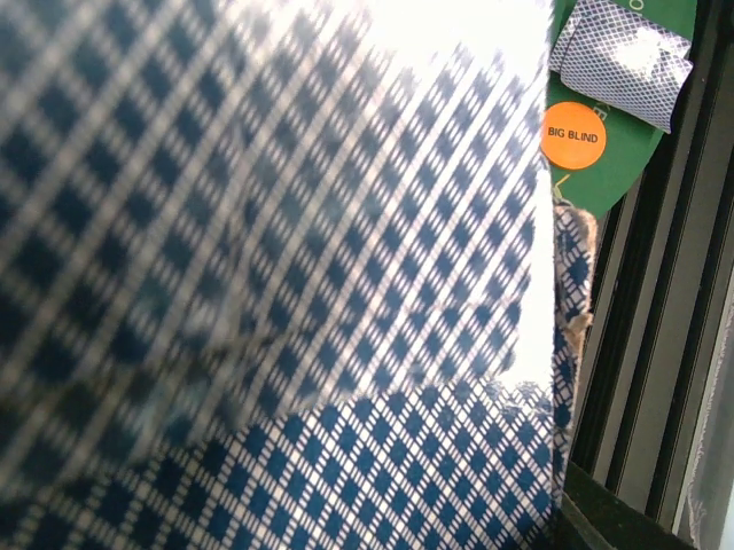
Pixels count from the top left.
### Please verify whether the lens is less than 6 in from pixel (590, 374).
No.

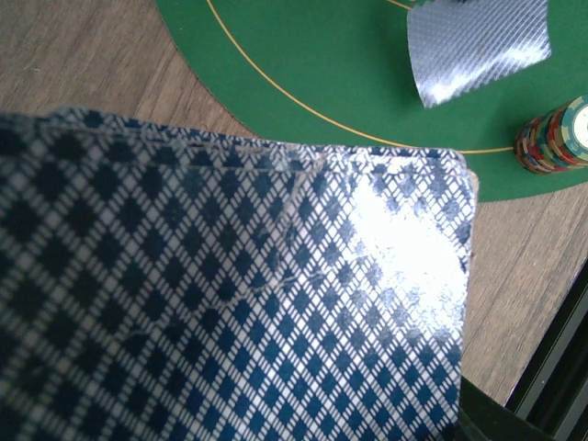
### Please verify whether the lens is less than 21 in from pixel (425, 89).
Yes.

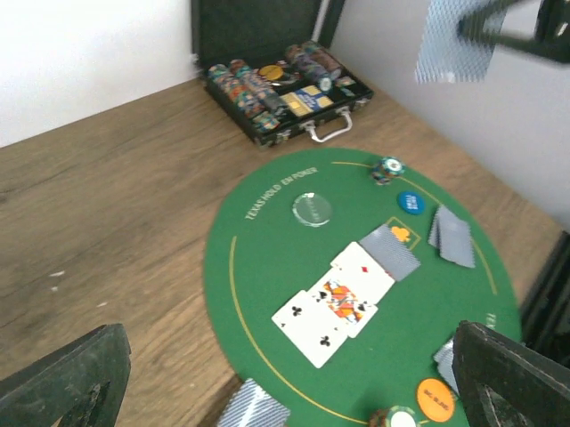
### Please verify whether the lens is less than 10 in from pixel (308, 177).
No.

